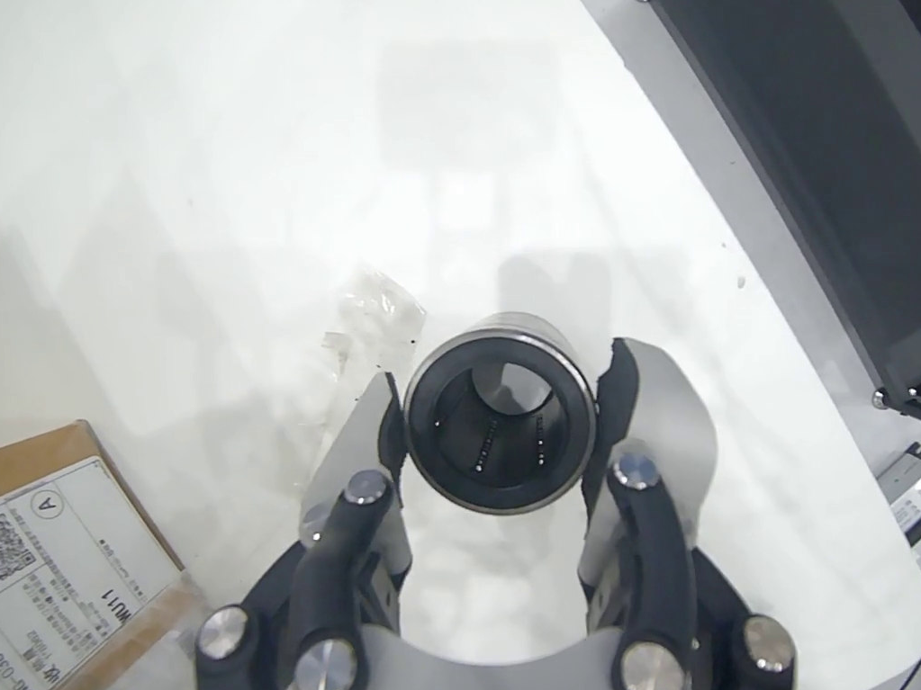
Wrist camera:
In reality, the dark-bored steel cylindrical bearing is 48 mm wide.
